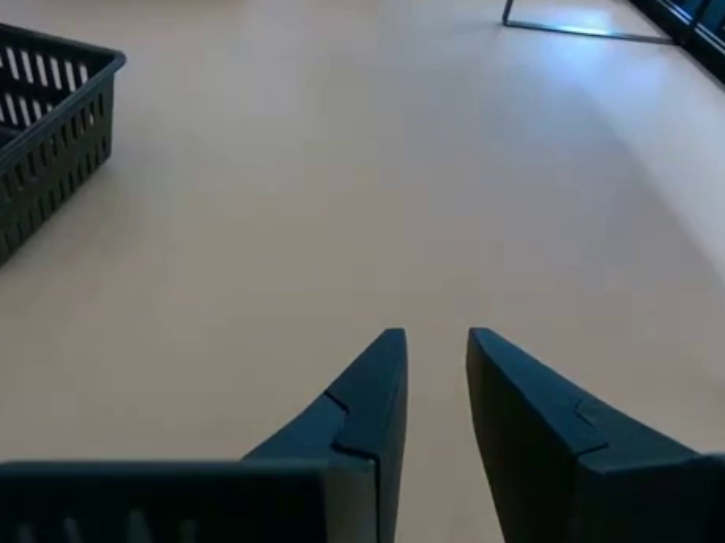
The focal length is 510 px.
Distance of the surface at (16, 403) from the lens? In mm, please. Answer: ~180 mm
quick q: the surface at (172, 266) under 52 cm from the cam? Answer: yes
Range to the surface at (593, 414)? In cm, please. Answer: ~6.8 cm
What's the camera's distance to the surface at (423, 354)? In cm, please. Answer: ~20.8 cm
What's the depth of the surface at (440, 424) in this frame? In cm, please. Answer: ~18.8 cm
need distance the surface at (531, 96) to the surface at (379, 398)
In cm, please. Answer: ~35.6 cm
